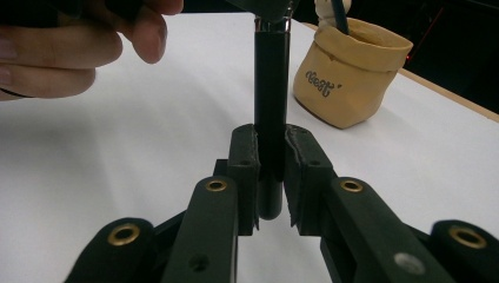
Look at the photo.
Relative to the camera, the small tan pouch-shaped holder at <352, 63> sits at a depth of 0.198 m.
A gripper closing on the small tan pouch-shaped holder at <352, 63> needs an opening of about 0.074 m.
